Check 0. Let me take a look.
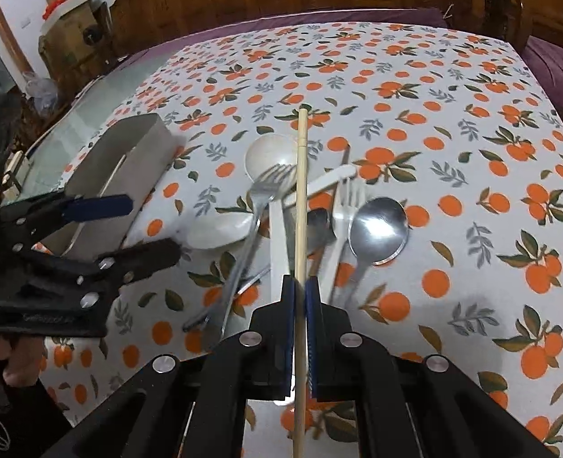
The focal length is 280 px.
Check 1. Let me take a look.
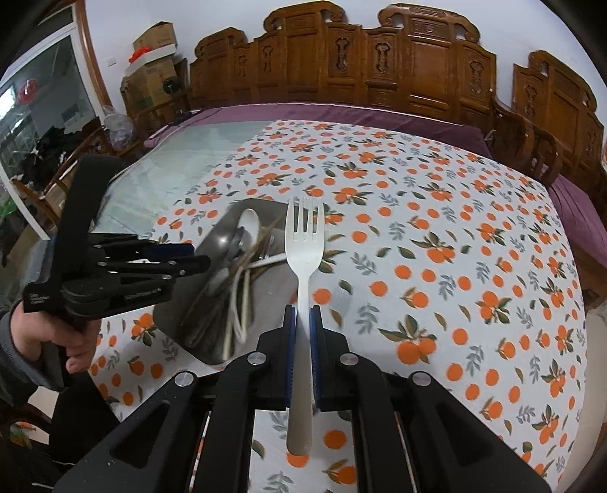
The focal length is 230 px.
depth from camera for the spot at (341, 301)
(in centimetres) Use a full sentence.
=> The distance from the camera to the spot at (341, 301) is 26.1 centimeters.
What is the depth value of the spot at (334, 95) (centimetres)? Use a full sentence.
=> The camera's distance to the spot at (334, 95) comes out to 105.3 centimeters.
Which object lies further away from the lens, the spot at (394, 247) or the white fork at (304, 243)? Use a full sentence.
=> Of the spot at (394, 247) and the white fork at (304, 243), the one with the larger depth is the spot at (394, 247).
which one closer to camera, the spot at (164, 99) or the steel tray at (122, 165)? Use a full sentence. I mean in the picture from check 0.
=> From the camera's viewpoint, the closer of the spot at (164, 99) and the steel tray at (122, 165) is the steel tray at (122, 165).
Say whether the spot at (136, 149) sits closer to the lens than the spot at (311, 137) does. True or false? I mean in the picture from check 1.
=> False
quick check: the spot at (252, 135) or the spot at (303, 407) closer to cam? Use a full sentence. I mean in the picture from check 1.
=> When the spot at (252, 135) and the spot at (303, 407) are compared by distance to the camera, the closer is the spot at (303, 407).
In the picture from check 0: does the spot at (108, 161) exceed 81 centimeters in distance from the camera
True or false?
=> False
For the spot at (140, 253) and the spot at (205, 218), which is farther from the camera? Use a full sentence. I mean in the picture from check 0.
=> Checking the spot at (140, 253) against the spot at (205, 218), the farther from the camera turns out to be the spot at (205, 218).
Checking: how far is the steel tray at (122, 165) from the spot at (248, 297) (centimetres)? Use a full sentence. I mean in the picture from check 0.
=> The segment joining the steel tray at (122, 165) and the spot at (248, 297) has a length of 19.5 centimeters.
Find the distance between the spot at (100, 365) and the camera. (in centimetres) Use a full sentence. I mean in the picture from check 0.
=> The distance between the lens and the spot at (100, 365) is 19.7 centimeters.
